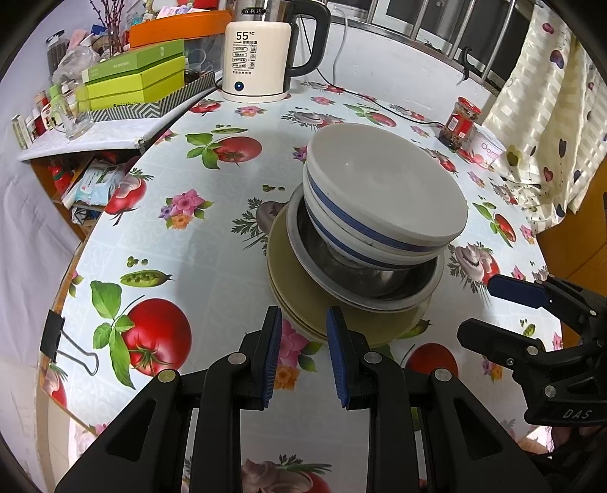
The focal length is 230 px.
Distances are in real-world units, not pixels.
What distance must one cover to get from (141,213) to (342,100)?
490 millimetres

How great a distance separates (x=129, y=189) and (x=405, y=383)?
320 mm

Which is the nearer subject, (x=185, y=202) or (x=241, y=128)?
(x=185, y=202)

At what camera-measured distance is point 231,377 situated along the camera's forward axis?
0.067 m

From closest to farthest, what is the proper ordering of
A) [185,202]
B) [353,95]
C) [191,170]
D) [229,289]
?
1. [229,289]
2. [185,202]
3. [191,170]
4. [353,95]

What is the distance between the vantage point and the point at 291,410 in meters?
0.144

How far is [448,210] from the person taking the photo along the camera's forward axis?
0.122m

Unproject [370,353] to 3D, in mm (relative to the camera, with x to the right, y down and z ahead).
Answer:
(26, 37, 80)

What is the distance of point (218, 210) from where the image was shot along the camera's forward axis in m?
0.228

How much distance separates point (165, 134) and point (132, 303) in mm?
271

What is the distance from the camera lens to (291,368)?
16.2 centimetres

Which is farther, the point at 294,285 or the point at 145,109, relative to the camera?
the point at 145,109

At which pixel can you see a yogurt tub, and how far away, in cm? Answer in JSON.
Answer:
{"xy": [488, 148], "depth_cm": 39.8}

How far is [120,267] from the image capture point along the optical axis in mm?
176

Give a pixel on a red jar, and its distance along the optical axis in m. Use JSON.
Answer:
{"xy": [461, 121], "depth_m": 0.379}

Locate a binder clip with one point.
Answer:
(57, 338)

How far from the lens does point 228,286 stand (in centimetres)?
18.9

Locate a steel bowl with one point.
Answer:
[376,279]

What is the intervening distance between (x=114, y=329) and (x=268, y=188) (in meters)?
0.217

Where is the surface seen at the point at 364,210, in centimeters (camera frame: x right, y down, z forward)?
(2.8, -2.0, 9.9)

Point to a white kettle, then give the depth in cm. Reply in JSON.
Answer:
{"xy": [258, 57], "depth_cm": 30.3}

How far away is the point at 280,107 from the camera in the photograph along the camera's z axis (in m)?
0.380
